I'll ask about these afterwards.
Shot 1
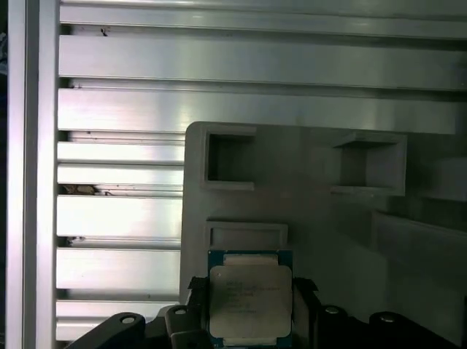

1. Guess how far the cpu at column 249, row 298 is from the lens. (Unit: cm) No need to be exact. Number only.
14
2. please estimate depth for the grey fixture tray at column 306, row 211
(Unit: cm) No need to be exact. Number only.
21
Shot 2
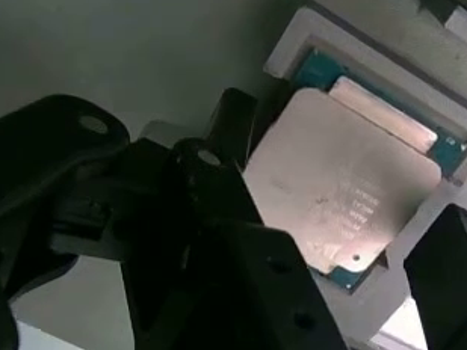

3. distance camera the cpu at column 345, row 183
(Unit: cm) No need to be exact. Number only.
15
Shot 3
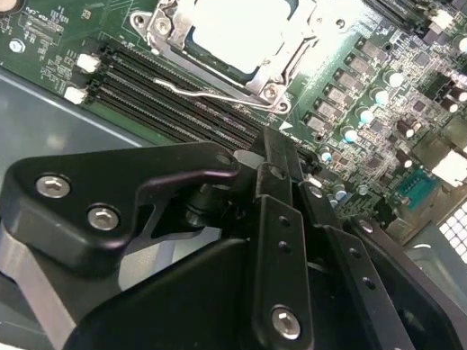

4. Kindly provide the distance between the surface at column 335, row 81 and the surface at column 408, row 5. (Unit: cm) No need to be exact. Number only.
6
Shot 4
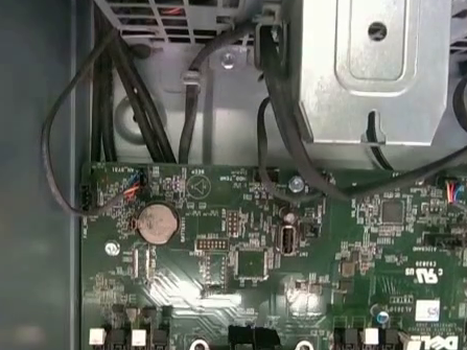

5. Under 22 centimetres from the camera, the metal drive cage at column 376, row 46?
Yes.
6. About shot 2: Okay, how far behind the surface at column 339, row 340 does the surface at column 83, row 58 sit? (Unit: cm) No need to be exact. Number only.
8
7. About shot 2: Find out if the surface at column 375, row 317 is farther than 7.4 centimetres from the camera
Yes.
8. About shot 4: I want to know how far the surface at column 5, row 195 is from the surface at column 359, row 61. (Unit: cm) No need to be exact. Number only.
13
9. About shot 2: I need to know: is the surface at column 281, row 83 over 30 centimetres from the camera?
No.
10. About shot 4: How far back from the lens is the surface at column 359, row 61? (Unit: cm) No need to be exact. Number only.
13
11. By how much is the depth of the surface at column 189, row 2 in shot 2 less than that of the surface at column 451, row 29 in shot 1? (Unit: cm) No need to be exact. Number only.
7
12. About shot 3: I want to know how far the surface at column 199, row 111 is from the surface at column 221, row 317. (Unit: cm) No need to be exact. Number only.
17
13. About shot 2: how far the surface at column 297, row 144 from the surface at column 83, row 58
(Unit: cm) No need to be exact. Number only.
6
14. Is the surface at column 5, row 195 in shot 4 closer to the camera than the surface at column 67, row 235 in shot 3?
No.
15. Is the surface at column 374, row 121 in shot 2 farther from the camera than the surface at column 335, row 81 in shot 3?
No.
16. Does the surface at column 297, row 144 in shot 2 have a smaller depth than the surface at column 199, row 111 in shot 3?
Yes.
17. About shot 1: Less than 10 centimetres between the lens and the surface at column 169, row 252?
No.
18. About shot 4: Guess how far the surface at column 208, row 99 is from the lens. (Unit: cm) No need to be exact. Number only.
23
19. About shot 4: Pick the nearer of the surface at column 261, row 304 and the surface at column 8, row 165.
surface at column 8, row 165
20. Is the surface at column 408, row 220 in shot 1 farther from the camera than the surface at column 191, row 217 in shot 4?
No.
